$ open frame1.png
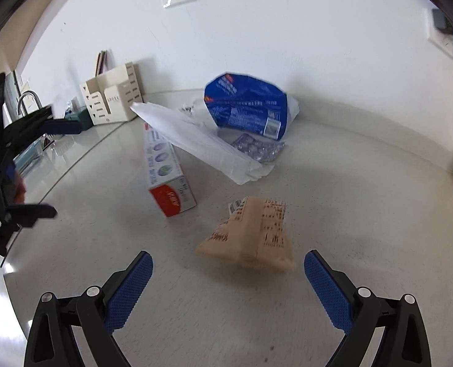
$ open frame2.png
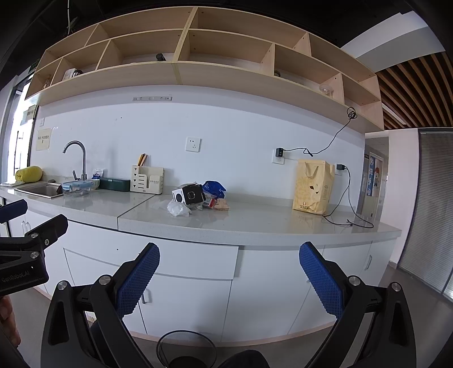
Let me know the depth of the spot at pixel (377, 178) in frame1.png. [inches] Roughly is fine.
9

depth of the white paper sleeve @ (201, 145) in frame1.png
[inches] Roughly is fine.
8

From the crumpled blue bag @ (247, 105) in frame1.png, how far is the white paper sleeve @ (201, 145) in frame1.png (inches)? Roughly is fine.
5

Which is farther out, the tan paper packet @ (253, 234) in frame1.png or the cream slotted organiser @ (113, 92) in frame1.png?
cream slotted organiser

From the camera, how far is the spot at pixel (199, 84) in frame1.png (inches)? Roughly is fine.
16

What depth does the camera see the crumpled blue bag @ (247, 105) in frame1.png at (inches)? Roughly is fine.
11

